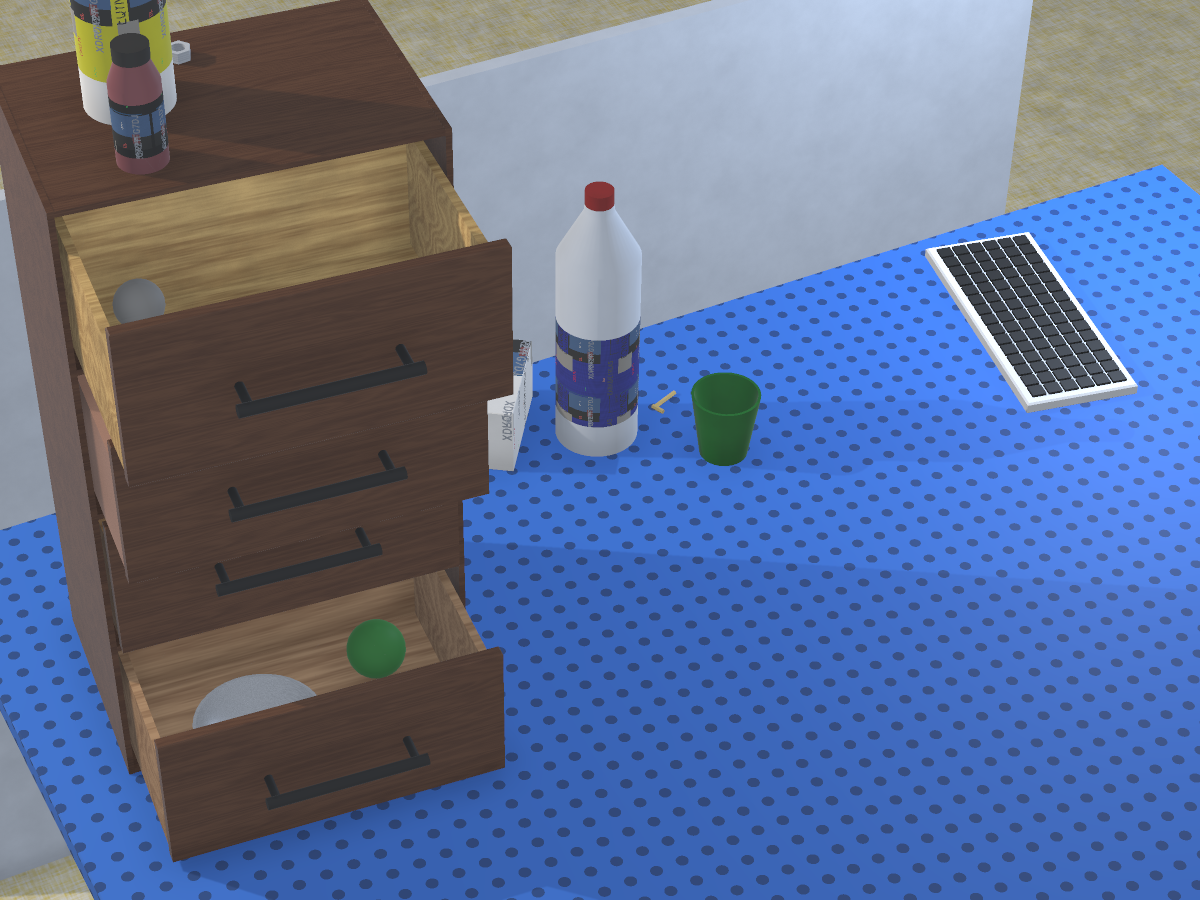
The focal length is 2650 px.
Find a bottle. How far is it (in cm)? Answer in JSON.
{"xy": [597, 329], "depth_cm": 270.8}
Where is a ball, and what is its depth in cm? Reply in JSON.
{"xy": [138, 301], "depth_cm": 216.3}
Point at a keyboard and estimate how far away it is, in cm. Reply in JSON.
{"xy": [1030, 322], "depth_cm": 297.9}
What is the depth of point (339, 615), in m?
2.579
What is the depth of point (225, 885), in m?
2.357
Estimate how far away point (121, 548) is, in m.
2.195
